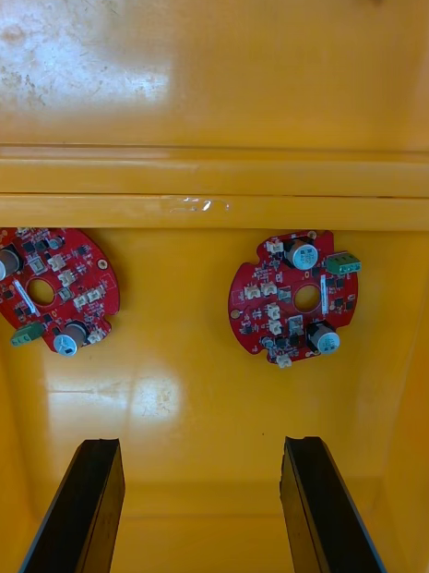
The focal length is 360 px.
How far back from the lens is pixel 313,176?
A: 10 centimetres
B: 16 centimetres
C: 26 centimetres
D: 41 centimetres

B

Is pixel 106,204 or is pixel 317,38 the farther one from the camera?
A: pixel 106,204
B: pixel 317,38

B

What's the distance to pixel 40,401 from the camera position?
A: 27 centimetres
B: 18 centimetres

A

